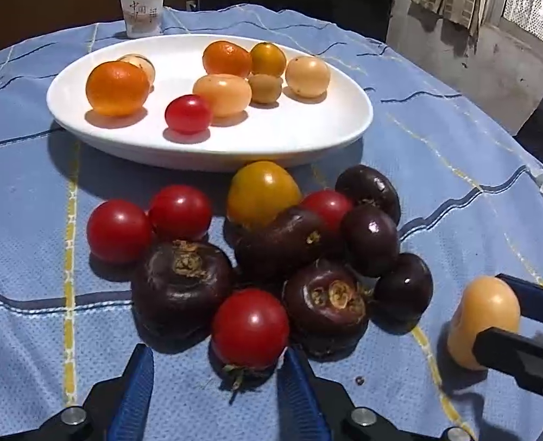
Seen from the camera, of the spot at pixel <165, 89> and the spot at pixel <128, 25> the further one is the spot at pixel <128, 25>.
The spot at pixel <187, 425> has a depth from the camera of 10.2 cm.
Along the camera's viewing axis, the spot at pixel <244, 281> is 14.1 cm out.
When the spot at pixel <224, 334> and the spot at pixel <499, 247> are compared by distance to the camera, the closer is the spot at pixel <224, 334>.
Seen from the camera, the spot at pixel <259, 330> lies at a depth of 11.0 cm.
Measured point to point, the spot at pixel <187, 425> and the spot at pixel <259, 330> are 4.5 cm apart.
